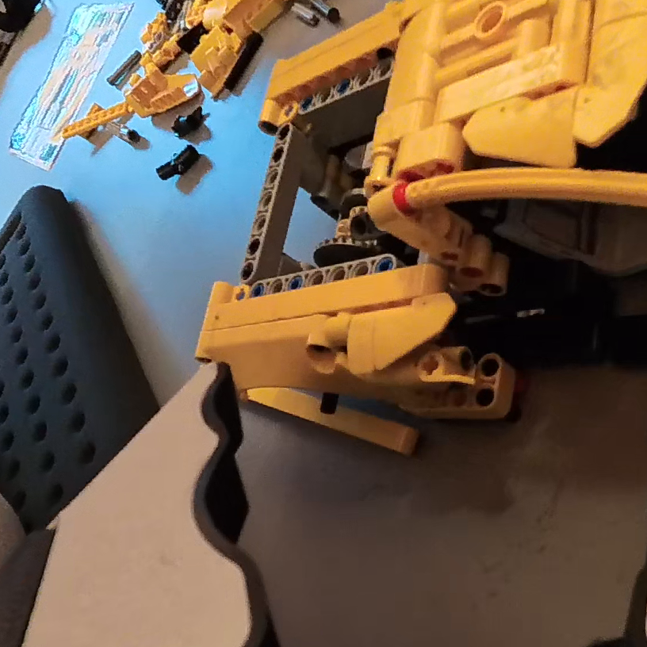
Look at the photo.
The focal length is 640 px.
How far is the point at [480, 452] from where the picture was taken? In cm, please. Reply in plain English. The image puts the point at [480, 452] at a depth of 16.8 cm.
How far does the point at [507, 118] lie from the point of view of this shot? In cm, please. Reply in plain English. From the viewpoint of this photo, the point at [507, 118] is 11.2 cm away.
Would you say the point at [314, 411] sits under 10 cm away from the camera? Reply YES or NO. NO
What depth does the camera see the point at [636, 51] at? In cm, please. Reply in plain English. The camera is separated from the point at [636, 51] by 10.0 cm.
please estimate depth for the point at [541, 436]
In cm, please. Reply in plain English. The range from the camera to the point at [541, 436] is 15.6 cm.
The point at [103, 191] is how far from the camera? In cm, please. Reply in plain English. The camera depth at the point at [103, 191] is 44.7 cm.
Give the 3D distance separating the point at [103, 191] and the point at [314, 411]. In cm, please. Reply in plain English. Straight-line distance, the point at [103, 191] to the point at [314, 411]: 28.4 cm.
